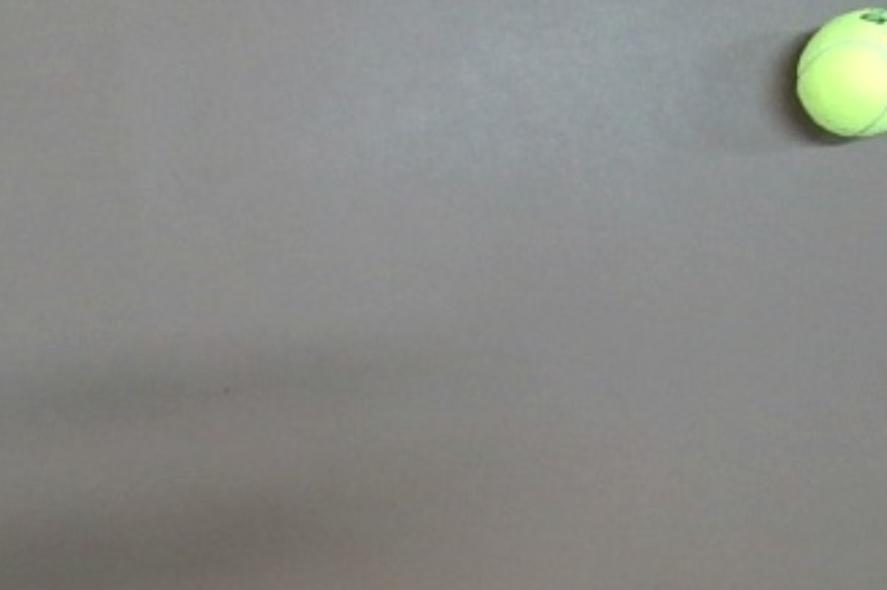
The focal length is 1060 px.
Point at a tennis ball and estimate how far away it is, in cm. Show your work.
Position in the image: (863, 74)
Endpoints: (865, 9), (865, 134)
Apparent span = 134 - 9 = 125 px
Real span ≈ 6.4 cm
Distance = focal length × real span / apparent span = 1060 × 6.4 / 125 = 54.3 cm
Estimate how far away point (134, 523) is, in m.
0.662
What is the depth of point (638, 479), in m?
0.646
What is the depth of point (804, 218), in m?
0.613
